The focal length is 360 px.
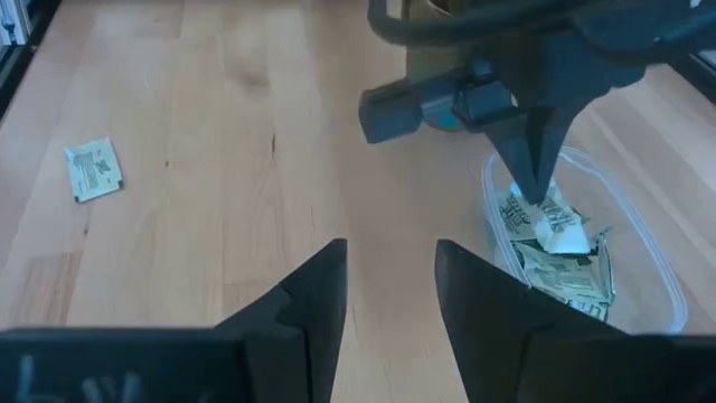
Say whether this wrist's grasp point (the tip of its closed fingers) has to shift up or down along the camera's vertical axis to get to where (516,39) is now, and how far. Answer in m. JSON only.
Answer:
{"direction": "up", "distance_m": 0.088}

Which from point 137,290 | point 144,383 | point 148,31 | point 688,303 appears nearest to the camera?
point 144,383

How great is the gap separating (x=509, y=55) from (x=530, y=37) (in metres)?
0.018

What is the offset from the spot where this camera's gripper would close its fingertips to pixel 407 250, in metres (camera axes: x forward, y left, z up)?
(0.160, -0.026, -0.018)

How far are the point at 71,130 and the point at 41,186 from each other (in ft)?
0.204

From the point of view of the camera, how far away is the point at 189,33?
41.2 centimetres

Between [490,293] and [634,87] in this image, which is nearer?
[490,293]

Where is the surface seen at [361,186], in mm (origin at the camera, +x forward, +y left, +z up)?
(300, -3, 12)

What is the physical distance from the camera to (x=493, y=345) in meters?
0.070

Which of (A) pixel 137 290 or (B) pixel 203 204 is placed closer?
(A) pixel 137 290

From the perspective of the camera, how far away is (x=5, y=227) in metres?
0.256

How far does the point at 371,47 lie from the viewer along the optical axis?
16.47 inches

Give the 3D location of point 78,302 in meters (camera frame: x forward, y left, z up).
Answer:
(0.229, 0.179, -0.065)

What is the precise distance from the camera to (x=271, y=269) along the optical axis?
252mm

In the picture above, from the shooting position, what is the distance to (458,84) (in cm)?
19.4

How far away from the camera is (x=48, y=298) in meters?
0.229

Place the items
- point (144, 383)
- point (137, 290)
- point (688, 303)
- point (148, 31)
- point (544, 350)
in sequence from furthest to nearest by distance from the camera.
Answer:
point (148, 31)
point (688, 303)
point (137, 290)
point (544, 350)
point (144, 383)

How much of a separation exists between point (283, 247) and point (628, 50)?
0.725 feet

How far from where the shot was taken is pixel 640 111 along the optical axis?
386 millimetres

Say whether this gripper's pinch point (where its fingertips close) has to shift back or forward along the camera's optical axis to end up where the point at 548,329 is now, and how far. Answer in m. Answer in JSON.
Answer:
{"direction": "back", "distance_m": 0.051}

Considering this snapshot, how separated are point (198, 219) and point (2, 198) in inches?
5.83

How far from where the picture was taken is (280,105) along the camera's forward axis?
0.350 meters

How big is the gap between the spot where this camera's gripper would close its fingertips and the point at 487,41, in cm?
12.5

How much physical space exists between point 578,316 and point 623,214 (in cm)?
30.1

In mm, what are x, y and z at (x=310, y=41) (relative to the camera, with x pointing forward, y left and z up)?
(416, 55, 183)

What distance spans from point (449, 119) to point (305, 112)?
0.438 ft

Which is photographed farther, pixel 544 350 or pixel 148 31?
pixel 148 31
